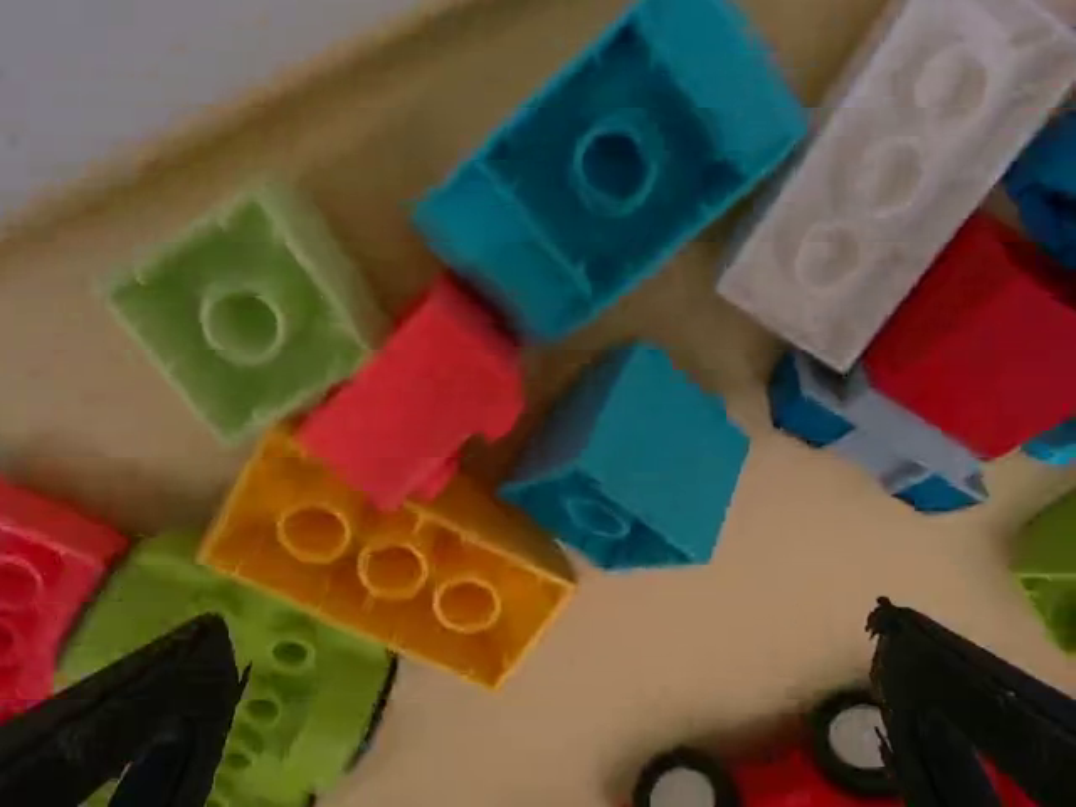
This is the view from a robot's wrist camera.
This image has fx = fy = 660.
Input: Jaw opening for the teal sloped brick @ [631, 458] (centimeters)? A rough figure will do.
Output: About 4 centimeters across.
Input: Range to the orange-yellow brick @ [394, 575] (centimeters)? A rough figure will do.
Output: Its depth is about 13 centimeters.
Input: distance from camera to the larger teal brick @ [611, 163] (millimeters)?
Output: I'd estimate 104 millimeters.
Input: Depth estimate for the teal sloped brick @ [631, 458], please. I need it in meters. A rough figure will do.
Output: The depth is 0.11 meters.
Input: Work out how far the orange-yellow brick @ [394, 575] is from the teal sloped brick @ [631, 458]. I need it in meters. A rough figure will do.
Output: Just about 0.05 meters.
